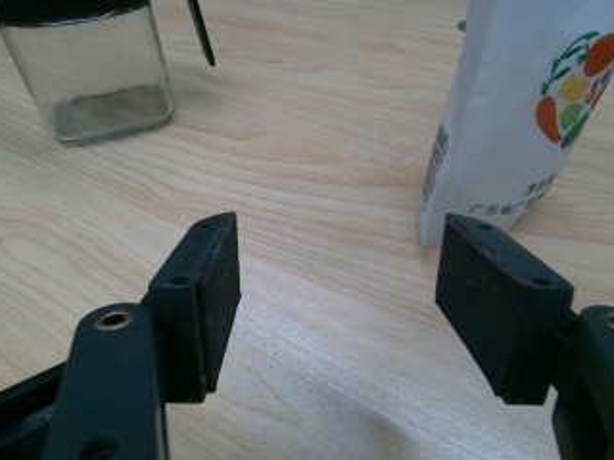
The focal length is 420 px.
what's the real distance the spot at (327, 211) to the spot at (196, 213)
Around 6.0 centimetres.
Could you estimate how far the spot at (559, 35) is from the camera?
12.0 centimetres from the camera.
Say the depth of the spot at (185, 441).
It's 12.0 centimetres away.
